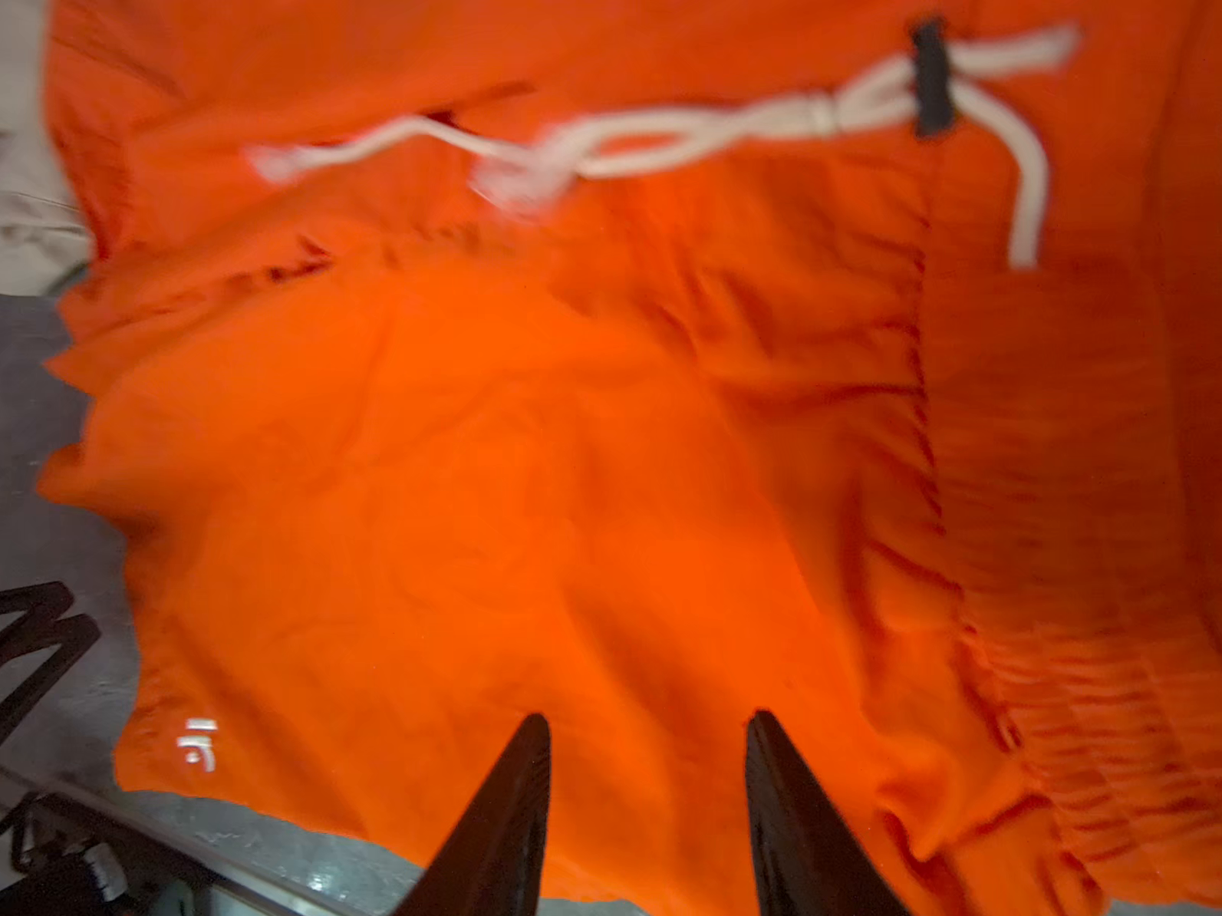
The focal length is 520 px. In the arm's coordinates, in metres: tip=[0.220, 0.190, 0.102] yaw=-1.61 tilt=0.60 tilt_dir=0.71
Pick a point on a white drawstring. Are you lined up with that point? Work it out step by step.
White drawstring: at (524, 177)
Spot straight below the gripper: (739, 604)
Offset right in the image ≈ -0.077 m
Offset up in the image ≈ 0.137 m
Image right, in the arm's axes = (cos(yaw), sin(yaw)) = (cos(-1.61), sin(-1.61)) = (-0.039, -0.999)
Image up, in the arm's axes = (-sin(yaw), cos(yaw)) = (0.999, -0.039)
Move = offset right × image right + offset up × image up = -0.077 × (-0.039, -0.999) + 0.137 × (0.999, -0.039) = (0.140, 0.072) m
Target = tip + move = (0.220, 0.190) + (0.140, 0.072) = (0.360, 0.262) m
Distance to move = √(0.140² + 0.072²) = 0.157 m
Lined up (within 0.02 m)? 0.157 ≥ 0.02, so no
